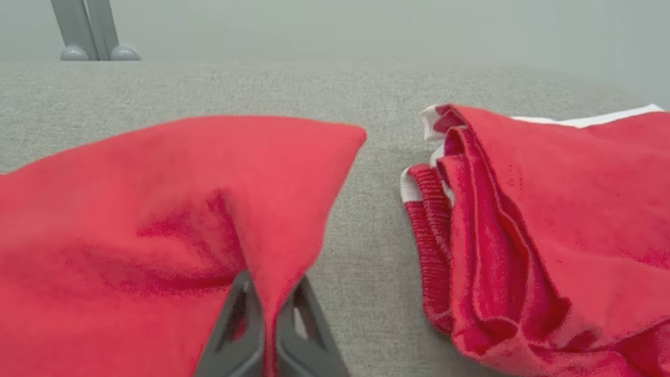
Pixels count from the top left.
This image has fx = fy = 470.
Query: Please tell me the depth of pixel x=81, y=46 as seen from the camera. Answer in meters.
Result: 0.611 meters
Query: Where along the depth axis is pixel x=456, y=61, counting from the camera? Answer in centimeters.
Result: 68.1 centimeters
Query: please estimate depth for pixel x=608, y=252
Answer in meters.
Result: 0.187 meters
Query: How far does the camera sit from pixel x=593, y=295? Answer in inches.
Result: 6.1 inches
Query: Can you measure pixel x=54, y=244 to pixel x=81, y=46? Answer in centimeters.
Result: 58.5 centimeters
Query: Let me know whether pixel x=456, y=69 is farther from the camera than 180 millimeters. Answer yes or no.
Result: yes
